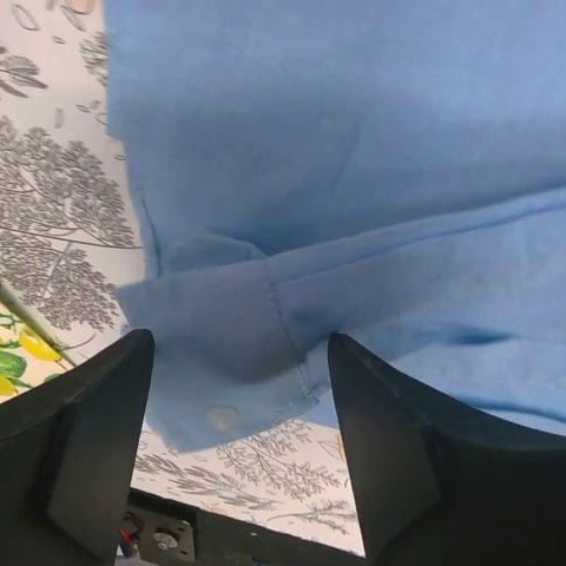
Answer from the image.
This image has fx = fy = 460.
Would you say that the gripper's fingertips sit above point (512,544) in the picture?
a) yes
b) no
a

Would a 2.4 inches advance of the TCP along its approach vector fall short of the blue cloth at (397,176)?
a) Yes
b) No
b

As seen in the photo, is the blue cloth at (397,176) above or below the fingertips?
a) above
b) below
a

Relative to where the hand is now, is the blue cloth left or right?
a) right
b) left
a

